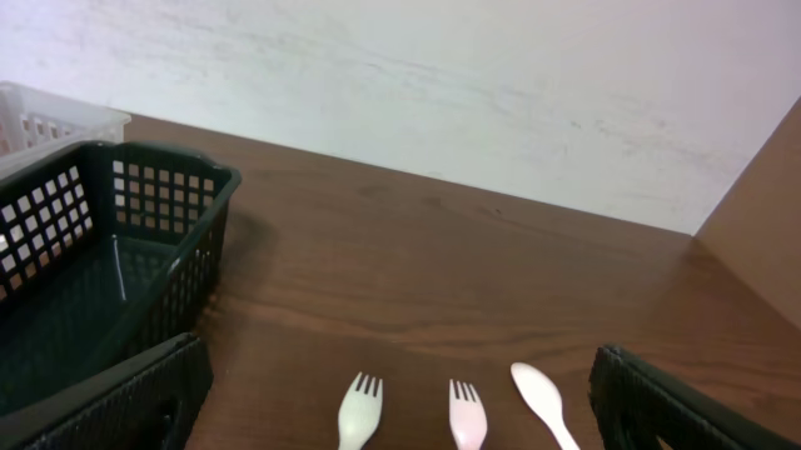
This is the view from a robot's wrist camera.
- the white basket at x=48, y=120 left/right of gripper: left
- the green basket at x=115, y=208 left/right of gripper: left
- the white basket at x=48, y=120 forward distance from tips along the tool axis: 290 millimeters
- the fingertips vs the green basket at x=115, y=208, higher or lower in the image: lower
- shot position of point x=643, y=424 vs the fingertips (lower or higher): lower
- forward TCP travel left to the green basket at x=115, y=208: 241 millimeters
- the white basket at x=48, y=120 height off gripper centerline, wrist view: up: 6 millimeters
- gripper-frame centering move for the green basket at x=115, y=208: left: 239 millimeters and down: 58 millimeters
